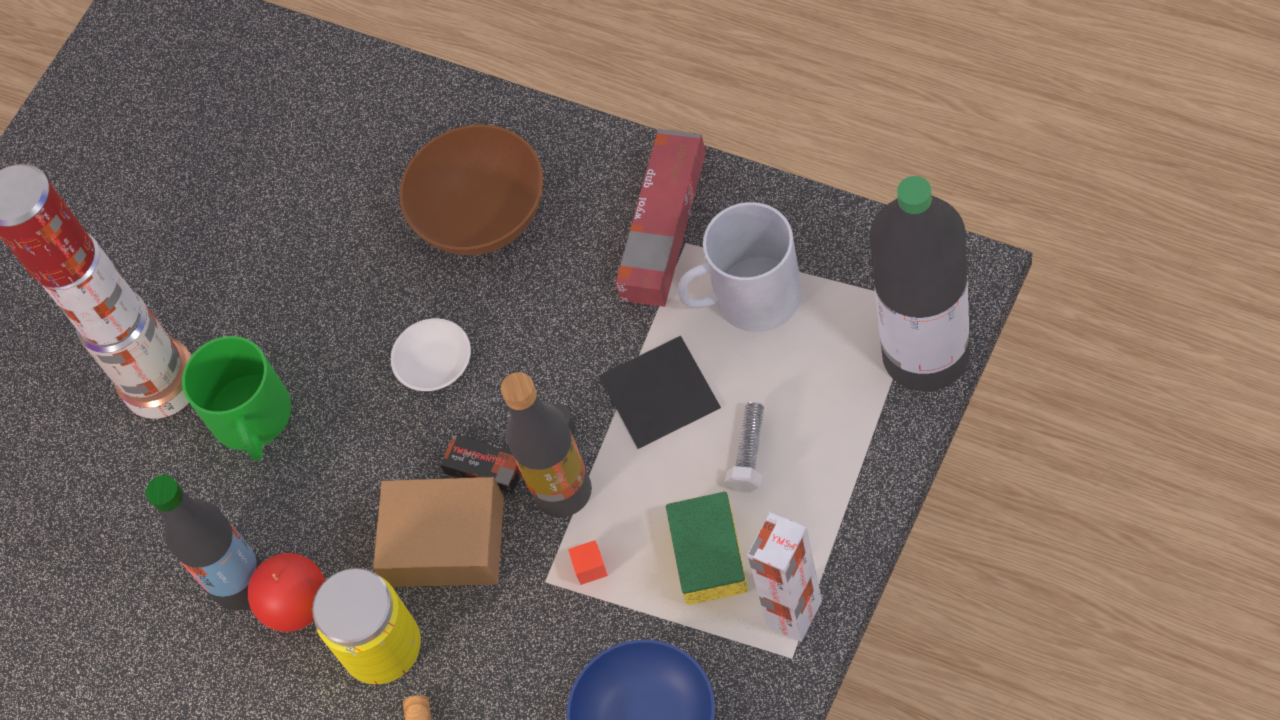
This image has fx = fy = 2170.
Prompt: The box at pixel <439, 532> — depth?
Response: 212 cm

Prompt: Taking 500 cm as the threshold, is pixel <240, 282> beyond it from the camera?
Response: No

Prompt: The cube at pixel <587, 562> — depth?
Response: 211 cm

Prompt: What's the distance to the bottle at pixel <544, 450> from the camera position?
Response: 204 cm

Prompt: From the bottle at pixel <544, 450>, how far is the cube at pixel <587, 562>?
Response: 14 cm

